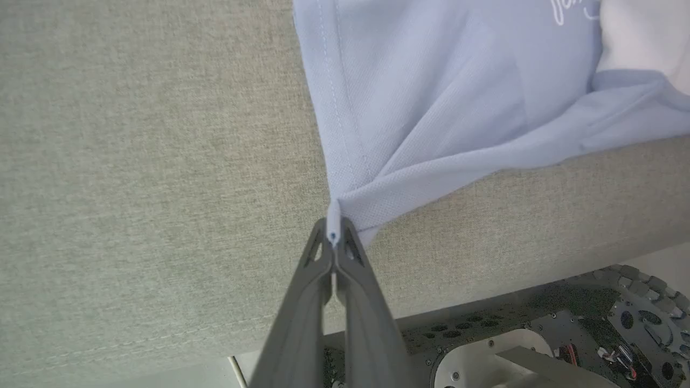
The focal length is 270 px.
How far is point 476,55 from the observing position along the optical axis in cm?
13.9

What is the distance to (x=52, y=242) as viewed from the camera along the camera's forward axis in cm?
12.3

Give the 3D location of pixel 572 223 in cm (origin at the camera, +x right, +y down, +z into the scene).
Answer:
(16.1, 2.4, 18.0)

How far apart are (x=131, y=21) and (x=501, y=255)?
0.253 meters

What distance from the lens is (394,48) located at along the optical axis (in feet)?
0.438

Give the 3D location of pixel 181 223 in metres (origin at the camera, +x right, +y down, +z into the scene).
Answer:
(-0.079, 0.017, 0.131)

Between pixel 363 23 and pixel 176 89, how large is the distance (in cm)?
9.7

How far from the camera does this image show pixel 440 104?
0.138 meters

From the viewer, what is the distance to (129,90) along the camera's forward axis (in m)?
0.127

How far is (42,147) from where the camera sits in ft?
0.393

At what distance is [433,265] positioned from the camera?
16.5 cm

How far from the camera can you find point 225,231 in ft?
0.446

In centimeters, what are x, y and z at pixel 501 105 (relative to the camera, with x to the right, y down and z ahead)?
(9.0, -4.7, 14.8)

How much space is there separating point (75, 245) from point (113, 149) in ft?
0.163

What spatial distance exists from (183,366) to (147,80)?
0.151m

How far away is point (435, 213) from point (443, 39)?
0.315 ft

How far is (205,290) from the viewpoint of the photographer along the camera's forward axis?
0.136 m

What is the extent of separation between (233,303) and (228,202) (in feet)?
0.176
